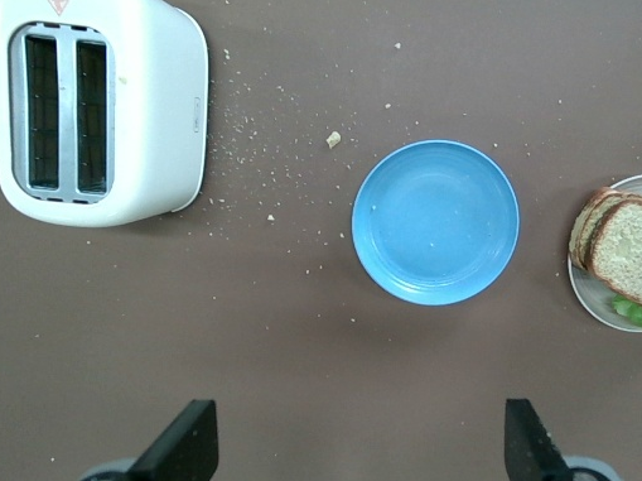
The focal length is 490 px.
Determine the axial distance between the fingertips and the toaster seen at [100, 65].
27.3 cm
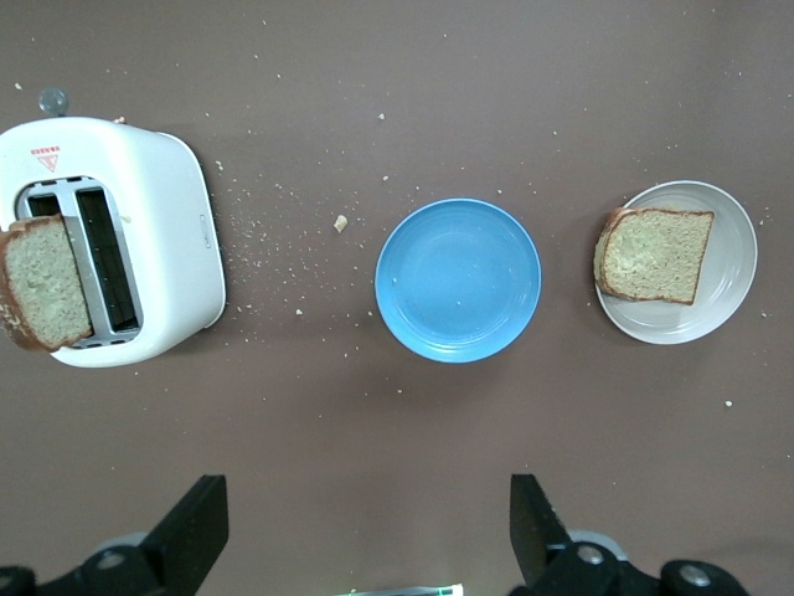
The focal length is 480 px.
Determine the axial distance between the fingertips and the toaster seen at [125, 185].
25.7 cm
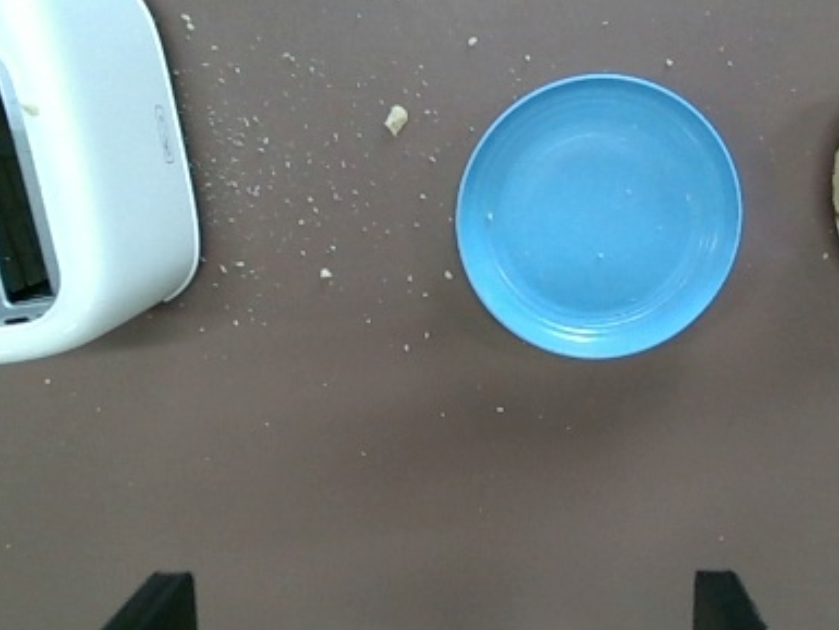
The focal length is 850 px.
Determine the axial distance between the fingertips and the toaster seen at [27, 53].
27.1 cm
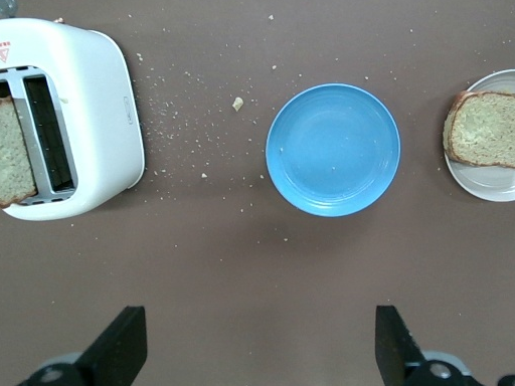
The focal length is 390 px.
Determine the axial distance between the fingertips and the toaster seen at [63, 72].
25.8 cm
